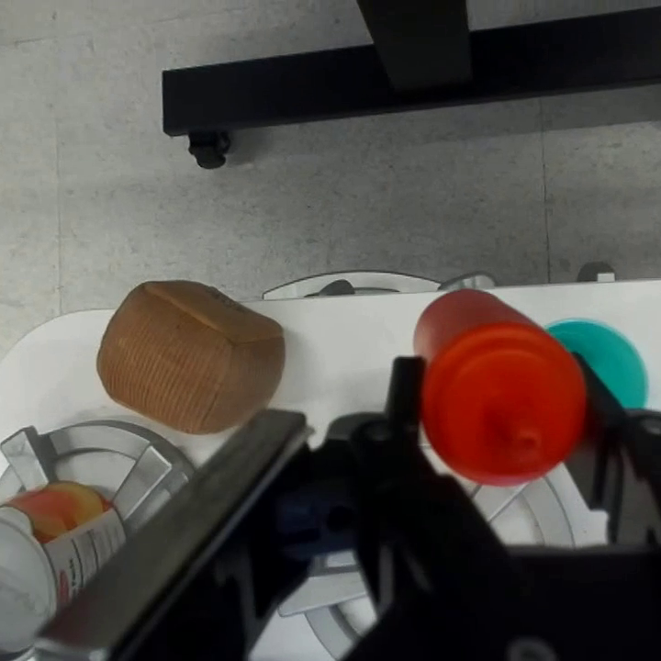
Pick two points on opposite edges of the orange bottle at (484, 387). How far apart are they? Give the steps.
True span: about 3.4 cm
Edge pixels: (422, 393), (582, 378)
Span in the image = sqrt((582 - 422)^2 + (393 - 378)^2) = 161 px
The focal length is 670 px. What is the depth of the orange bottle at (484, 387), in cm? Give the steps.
Distance from the camera = focal length * true span / span in the image = 670 * 3.4 / 161 = 14.1 cm
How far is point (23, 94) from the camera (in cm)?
89.4
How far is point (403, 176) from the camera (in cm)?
79.8
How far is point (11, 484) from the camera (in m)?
0.353
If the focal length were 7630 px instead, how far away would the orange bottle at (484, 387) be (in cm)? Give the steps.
Distance from the camera = focal length * true span / span in the image = 7630 * 3.4 / 161 = 161.1 cm
